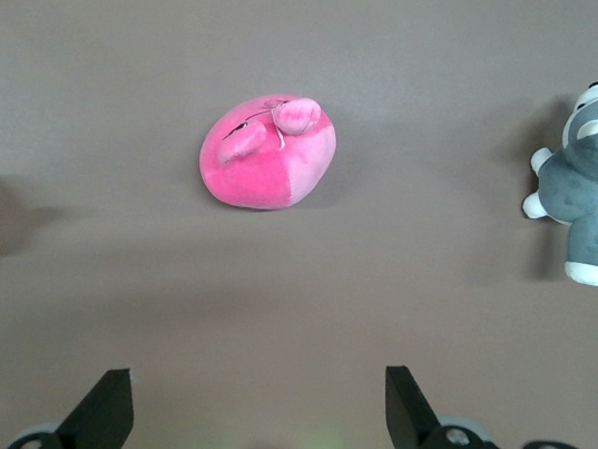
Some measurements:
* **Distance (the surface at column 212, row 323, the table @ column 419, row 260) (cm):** 35
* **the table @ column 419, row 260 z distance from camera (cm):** 70
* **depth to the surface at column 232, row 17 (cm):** 63
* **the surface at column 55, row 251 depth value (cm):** 66
